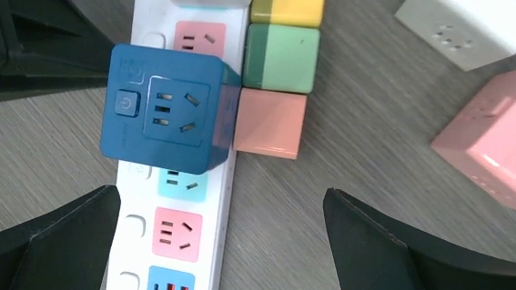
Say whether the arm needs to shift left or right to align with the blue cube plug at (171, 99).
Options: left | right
left

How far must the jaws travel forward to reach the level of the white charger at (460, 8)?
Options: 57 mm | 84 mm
84 mm

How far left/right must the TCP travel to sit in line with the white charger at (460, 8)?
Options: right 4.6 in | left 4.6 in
right 4.6 in

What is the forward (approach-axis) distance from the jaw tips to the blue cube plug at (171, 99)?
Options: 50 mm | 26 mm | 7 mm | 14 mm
50 mm

